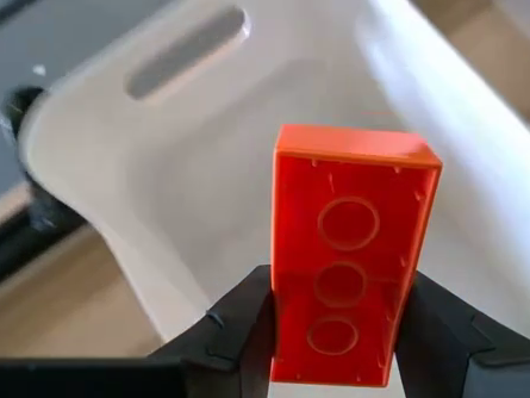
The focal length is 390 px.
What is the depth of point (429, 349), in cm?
7.5
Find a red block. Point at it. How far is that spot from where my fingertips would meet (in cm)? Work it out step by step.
Where the fingertips would meet: pixel (332, 285), depth ≈ 11.0 cm
Red block: pixel (356, 176), depth ≈ 7.6 cm
Forward = object depth - fingertip depth = 7.6 - 11.0 = -3.4 cm
Right of the fingertips ≈ 0.2 cm
Down from the fingertips ≈ -2.7 cm
Total distance = √(forward² + right² + down²) = √((-3.4)² + 0.2² + (-2.7)²) = 4.3 cm
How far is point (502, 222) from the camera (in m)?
0.171
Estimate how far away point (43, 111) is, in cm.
13.4
